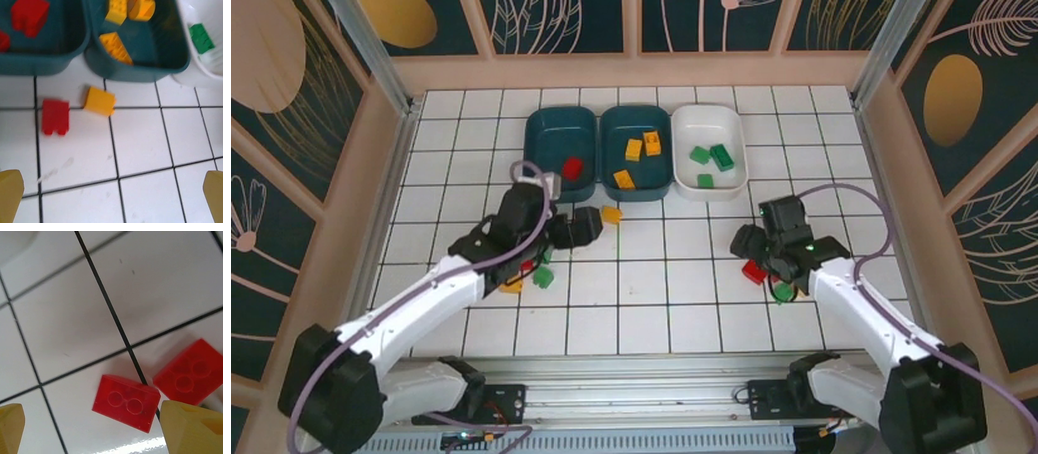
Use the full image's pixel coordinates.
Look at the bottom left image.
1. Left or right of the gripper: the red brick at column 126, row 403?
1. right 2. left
1
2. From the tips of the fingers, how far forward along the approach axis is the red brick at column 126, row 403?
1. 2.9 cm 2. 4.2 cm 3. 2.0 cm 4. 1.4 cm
2
